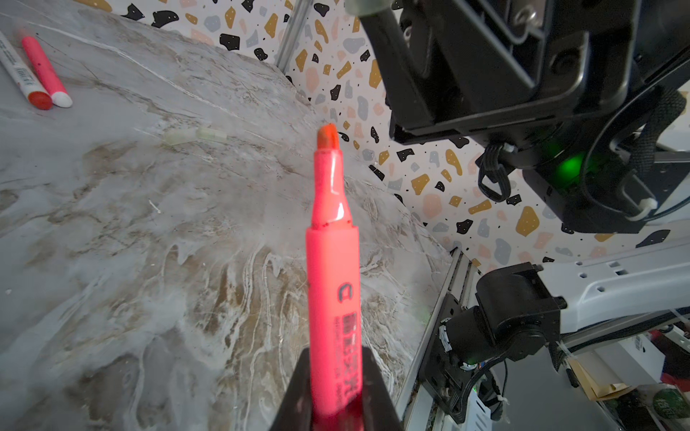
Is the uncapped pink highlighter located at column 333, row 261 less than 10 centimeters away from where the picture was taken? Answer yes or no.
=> yes
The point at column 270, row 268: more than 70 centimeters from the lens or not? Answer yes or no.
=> no
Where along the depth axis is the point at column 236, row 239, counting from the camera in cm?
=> 27.9 centimeters
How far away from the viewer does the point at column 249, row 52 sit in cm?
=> 67.0 centimeters
